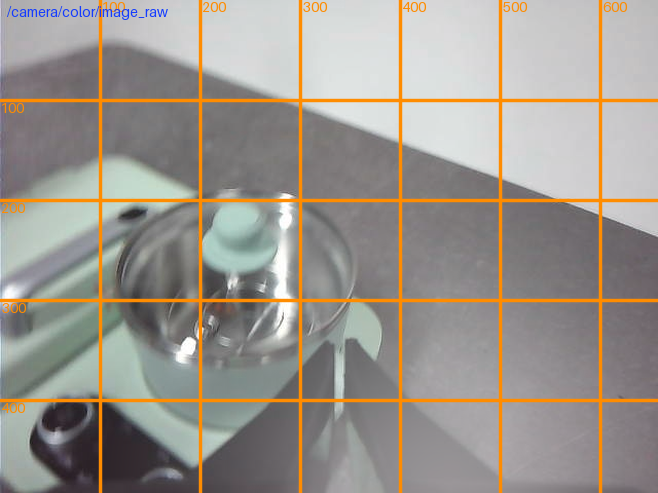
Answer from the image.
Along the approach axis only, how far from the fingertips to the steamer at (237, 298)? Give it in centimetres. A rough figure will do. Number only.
21
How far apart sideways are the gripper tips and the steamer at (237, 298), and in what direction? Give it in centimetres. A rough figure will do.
left by 8
